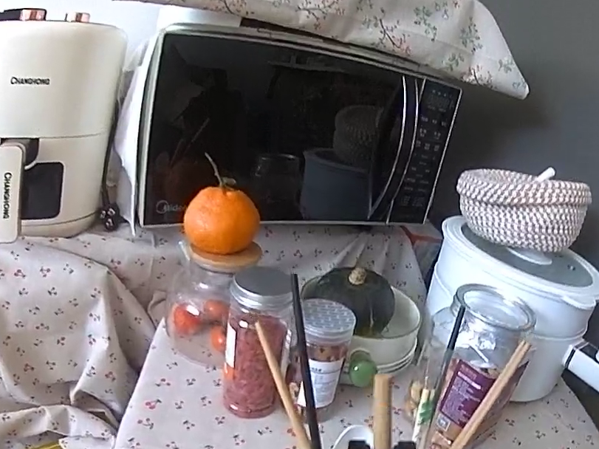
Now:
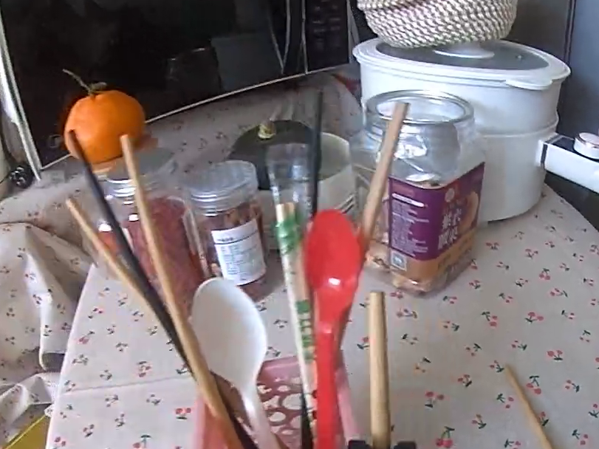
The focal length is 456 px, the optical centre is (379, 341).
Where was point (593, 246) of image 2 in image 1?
[588, 436]
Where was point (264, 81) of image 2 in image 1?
[353, 220]
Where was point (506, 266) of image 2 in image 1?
[519, 442]
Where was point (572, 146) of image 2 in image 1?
[594, 354]
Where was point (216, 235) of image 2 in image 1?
[310, 363]
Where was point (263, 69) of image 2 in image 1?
[354, 208]
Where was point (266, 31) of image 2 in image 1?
[367, 176]
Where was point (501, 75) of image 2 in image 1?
[559, 290]
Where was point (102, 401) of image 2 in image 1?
out of view
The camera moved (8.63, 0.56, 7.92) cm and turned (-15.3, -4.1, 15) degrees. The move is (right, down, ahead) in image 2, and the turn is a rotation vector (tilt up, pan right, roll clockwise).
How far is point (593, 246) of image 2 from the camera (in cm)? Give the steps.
Same point in image 1: (588, 436)
Lens distortion: too large to triangulate
Depth ≈ 46.3 cm
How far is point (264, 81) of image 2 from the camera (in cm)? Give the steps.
Same point in image 1: (353, 220)
Lens distortion: too large to triangulate
Depth ≈ 51.6 cm
